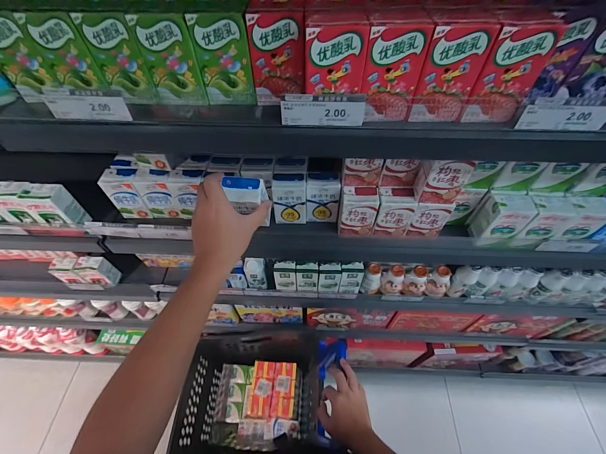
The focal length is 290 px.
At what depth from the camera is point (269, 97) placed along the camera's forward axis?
391 mm

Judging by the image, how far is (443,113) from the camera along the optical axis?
1.186 feet

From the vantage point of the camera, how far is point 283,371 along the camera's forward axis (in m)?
1.026

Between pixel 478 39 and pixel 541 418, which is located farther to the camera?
pixel 541 418

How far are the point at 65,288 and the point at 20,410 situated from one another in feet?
3.875

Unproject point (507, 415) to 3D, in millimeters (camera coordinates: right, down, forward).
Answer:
(1050, 970, 1500)

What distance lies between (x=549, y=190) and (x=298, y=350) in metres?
0.911

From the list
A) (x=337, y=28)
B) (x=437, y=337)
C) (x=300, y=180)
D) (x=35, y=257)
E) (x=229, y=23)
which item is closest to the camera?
(x=337, y=28)

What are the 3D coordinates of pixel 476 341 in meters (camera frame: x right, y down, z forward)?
(0.629, 0.417, 1.056)

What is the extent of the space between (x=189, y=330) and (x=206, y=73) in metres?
0.325

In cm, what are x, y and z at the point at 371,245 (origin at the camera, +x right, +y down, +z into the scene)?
(18.0, 4.8, 76.9)

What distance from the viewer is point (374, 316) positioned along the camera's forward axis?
91.0 cm

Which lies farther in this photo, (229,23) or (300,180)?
(300,180)

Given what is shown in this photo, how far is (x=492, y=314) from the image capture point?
84.7cm

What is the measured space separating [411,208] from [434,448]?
1292 mm

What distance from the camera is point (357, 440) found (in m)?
0.531

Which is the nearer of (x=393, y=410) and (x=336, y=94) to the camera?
(x=336, y=94)

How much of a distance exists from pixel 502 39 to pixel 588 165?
318mm

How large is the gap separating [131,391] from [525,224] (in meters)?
0.639

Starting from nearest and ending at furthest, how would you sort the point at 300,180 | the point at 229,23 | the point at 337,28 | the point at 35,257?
1. the point at 337,28
2. the point at 229,23
3. the point at 300,180
4. the point at 35,257

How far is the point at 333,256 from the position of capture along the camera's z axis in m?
0.831

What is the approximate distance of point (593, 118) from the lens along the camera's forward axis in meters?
0.340

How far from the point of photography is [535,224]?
19.97 inches
